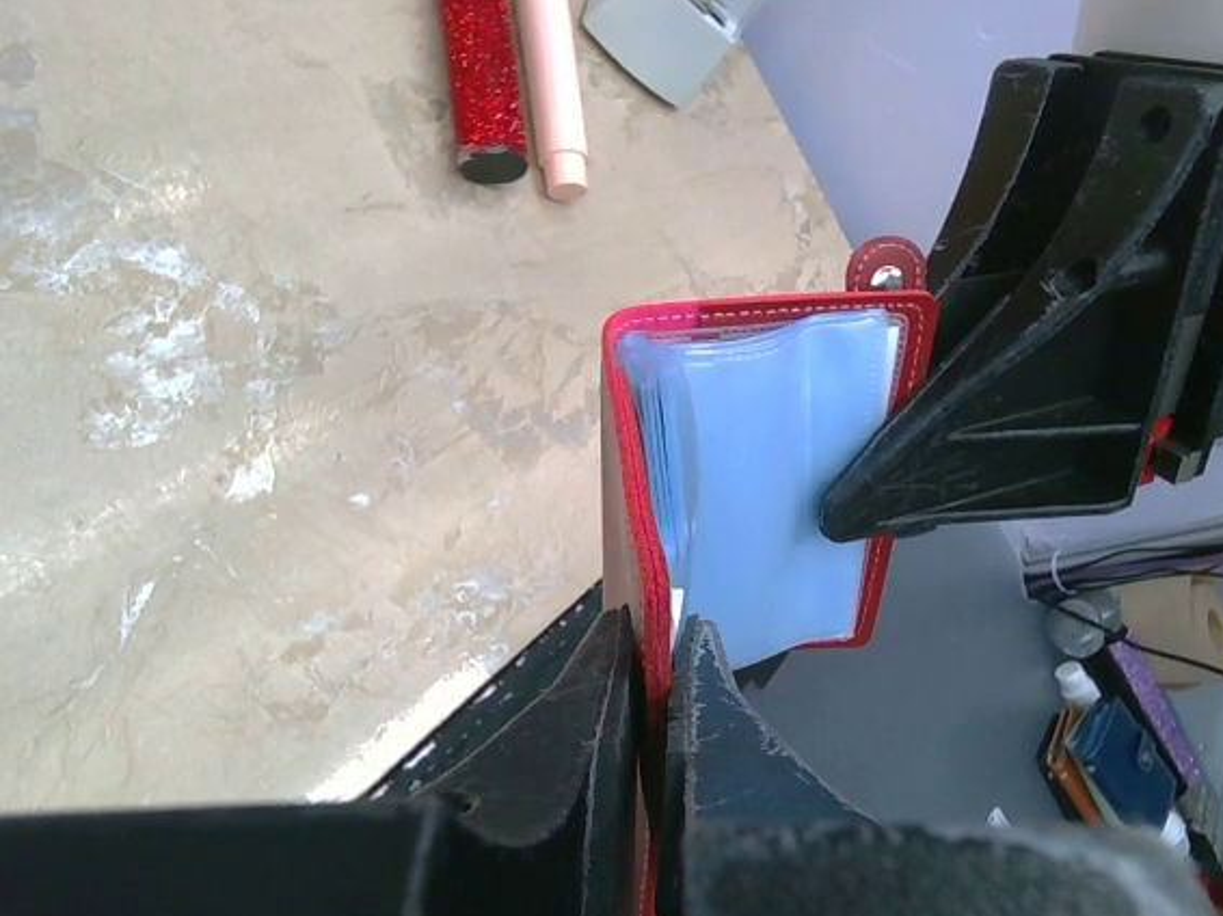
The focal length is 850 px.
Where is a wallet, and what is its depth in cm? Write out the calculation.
Pixel: (1126, 768)
Opposite edges: (1082, 717), (1165, 813)
Apparent size = sqrt((1165 - 1082)**2 + (813 - 717)**2) = 127 px
Real size ~ 10.9 cm
Distance = focal length * real size / apparent size = 850 * 10.9 / 127 = 73.0 cm
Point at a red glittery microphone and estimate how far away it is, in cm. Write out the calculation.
Pixel: (487, 102)
Opposite edges: (451, 75), (517, 68)
Apparent size = sqrt((517 - 451)**2 + (75 - 68)**2) = 66 px
Real size ~ 3.8 cm
Distance = focal length * real size / apparent size = 850 * 3.8 / 66 = 48.9 cm
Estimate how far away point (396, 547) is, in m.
0.402
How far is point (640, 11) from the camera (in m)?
0.564
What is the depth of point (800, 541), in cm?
20.9
